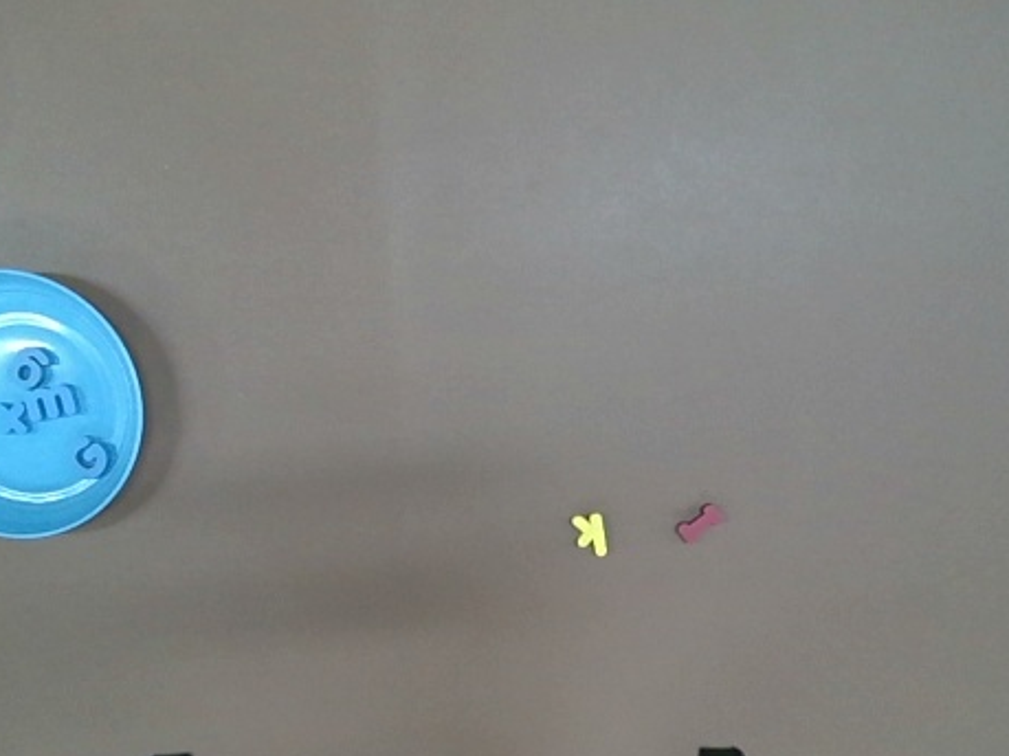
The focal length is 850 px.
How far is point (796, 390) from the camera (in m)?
0.62
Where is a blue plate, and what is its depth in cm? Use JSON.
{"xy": [7, 392], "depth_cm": 63.2}
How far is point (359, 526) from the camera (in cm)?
65.3
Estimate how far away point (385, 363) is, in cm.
63.1
